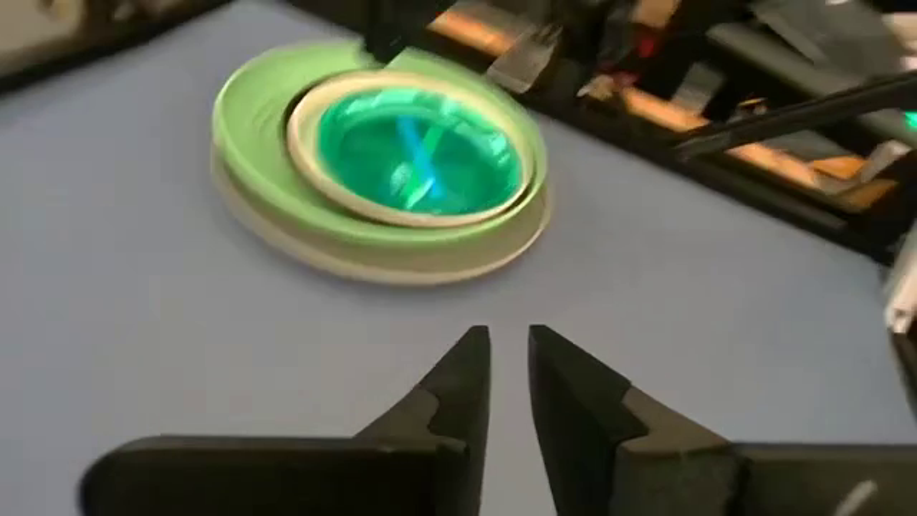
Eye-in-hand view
(1) If the goal is to close the gap to the large light green plate at (252, 121), should the gripper travel up or down in the image?
Solution: Up
(2) For the medium white plate at (305, 132) to reach the large grey plate at (376, 268), which vertical direction in the image does it need to move?
Solution: Down
(3) In the frame, is the medium white plate at (305, 132) right or left of the jaws?
Solution: Left
(4) So in this frame, is the gripper off to the left or the right of the large light green plate at (252, 121)?
Solution: Right
